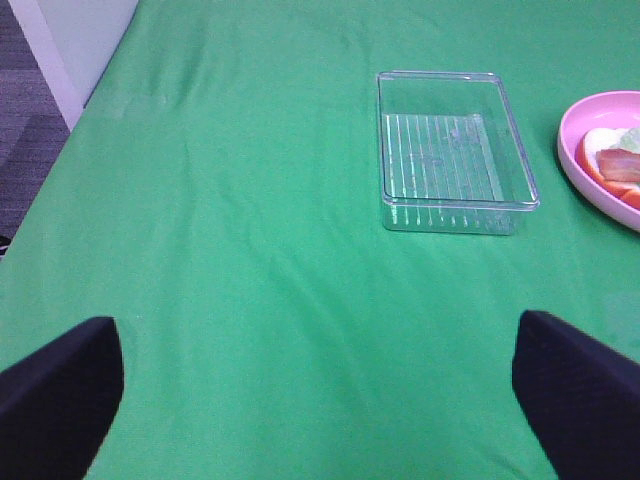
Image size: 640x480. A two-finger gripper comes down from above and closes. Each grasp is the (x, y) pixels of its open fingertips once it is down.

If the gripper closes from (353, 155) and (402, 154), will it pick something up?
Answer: Yes

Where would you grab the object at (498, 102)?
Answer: [[476, 129], [521, 128]]

